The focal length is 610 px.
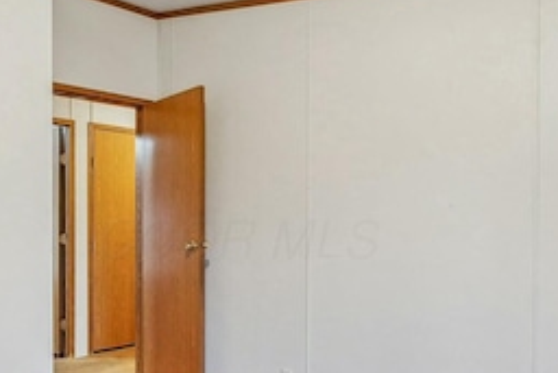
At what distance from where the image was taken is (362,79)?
352 cm

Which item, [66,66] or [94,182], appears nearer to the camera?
[66,66]

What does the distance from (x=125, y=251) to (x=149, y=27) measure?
2.28 metres

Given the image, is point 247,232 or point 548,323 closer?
point 548,323

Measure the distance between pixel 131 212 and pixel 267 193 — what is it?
238cm

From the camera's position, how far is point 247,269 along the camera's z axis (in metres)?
3.94

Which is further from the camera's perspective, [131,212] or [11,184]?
[131,212]

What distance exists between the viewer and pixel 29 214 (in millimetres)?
3000

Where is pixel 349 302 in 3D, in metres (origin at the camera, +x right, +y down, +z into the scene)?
(0.39, 0.67, 3.50)

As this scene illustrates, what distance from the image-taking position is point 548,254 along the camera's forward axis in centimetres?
293

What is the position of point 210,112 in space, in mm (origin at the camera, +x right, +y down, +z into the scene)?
(-480, -487, 4171)

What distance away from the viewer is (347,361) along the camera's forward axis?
137 inches

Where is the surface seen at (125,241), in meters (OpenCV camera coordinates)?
(-1.49, 0.53, 5.74)

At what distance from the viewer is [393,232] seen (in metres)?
3.37

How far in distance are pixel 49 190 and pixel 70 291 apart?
2529 millimetres

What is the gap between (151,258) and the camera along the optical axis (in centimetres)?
434

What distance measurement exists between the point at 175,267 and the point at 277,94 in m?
1.33

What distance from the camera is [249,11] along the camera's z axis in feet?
13.1

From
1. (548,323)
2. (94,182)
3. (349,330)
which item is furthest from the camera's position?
(94,182)

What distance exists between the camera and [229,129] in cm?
408

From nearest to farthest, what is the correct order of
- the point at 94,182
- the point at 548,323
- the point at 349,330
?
1. the point at 548,323
2. the point at 349,330
3. the point at 94,182

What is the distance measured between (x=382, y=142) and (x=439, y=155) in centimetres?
33

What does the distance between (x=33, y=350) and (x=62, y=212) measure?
8.40 feet
